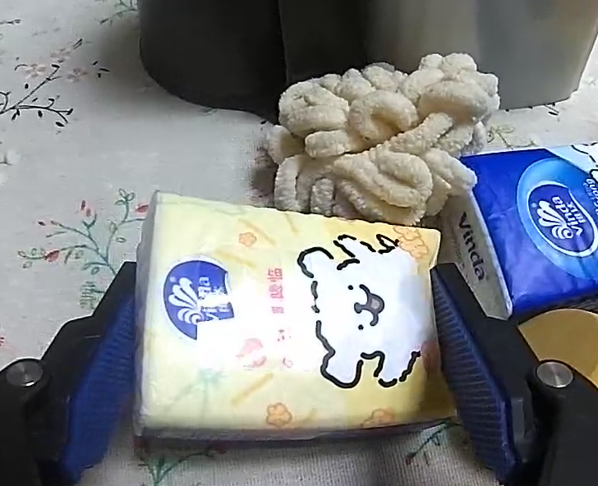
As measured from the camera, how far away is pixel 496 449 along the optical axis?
0.074 m

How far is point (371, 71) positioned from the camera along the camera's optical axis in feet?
0.486

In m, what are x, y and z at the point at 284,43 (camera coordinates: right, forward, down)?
(-0.005, 0.156, -0.065)

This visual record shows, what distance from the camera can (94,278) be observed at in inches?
5.68

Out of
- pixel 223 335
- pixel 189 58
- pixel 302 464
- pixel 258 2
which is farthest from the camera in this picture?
pixel 189 58

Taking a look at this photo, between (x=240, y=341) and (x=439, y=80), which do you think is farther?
(x=439, y=80)

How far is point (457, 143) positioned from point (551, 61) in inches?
3.33

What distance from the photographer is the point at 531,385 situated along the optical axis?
0.256 feet

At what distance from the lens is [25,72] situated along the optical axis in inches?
7.27

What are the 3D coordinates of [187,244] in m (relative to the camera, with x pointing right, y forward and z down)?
(-0.023, 0.105, 0.001)

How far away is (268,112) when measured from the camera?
17.9 cm

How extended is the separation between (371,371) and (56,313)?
9.2cm

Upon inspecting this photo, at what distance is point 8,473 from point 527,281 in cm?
12.0

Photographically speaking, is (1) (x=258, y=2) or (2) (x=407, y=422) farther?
(1) (x=258, y=2)

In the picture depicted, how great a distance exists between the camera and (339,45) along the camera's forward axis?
169mm

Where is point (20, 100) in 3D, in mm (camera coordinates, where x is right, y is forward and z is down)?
(-112, 176, -53)

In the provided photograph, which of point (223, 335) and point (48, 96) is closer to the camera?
point (223, 335)

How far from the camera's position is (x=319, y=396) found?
0.329 ft

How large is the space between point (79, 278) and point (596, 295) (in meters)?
0.150

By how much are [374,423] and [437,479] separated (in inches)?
1.45

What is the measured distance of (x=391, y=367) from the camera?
0.348 ft

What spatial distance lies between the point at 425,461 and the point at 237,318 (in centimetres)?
6.7

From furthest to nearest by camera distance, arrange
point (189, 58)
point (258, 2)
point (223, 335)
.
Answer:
point (189, 58) > point (258, 2) > point (223, 335)
